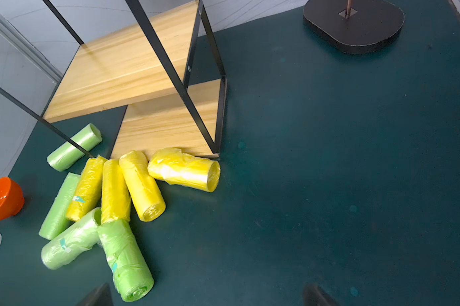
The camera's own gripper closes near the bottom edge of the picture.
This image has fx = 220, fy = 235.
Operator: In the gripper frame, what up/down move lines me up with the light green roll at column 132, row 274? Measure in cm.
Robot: 19.8 centimetres down
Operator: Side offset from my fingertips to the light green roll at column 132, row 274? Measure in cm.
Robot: 11.1 centimetres left
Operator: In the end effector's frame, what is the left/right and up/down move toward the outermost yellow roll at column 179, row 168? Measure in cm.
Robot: 4.4 centimetres left; 8.4 centimetres down
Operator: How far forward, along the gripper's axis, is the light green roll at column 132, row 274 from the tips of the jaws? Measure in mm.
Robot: 184 millimetres
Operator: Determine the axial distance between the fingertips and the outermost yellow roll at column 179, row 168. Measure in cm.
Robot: 30.7 centimetres
